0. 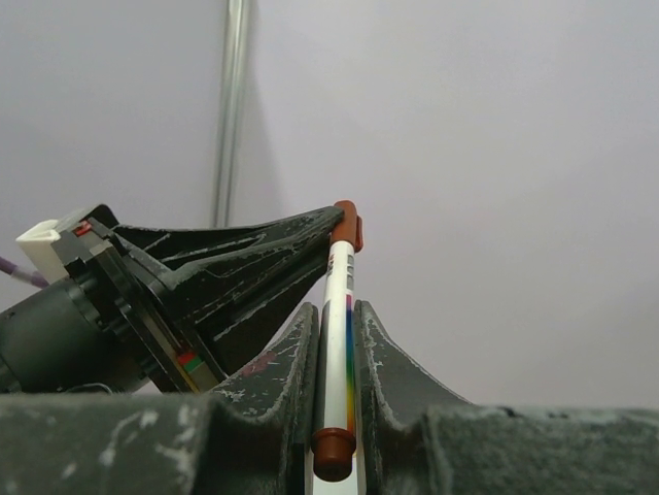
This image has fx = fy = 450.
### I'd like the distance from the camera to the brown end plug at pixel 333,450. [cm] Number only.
9.1

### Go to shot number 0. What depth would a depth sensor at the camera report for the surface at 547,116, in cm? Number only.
64.8

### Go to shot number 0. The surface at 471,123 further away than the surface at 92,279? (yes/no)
yes

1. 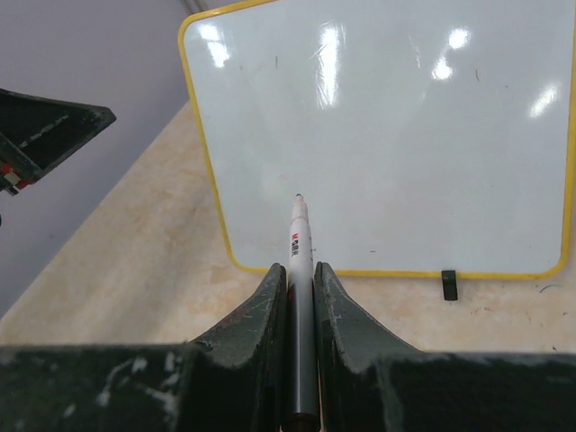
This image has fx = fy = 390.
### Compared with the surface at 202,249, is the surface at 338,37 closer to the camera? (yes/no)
yes

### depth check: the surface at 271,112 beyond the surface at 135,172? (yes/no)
no

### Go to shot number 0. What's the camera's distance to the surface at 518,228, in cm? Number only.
65.5

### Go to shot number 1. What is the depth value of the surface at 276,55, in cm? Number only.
36.4

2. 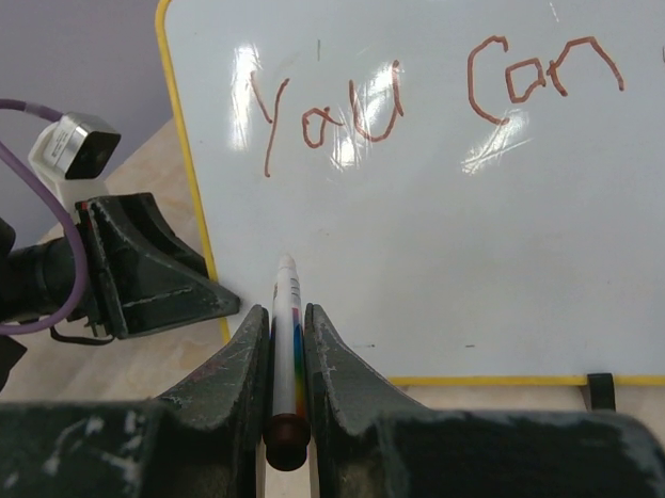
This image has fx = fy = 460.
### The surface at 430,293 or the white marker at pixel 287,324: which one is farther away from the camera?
surface at 430,293

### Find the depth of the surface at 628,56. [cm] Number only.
24.2

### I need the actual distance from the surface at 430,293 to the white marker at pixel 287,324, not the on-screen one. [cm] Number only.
18.1

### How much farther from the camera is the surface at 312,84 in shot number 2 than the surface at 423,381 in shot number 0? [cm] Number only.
19.6

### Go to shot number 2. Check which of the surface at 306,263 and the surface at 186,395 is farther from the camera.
surface at 306,263

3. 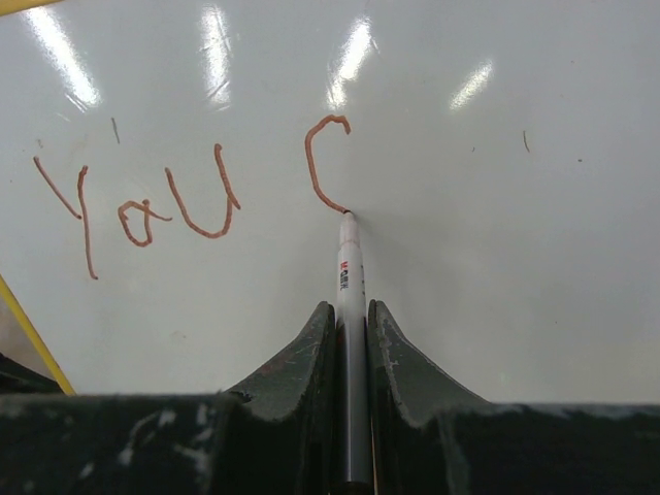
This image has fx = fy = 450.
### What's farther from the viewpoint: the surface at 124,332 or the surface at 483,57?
surface at 124,332

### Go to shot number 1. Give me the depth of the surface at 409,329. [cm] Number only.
38.5

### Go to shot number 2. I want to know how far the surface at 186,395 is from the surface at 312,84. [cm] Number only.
23.8

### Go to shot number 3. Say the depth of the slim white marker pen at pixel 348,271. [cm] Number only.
15.3

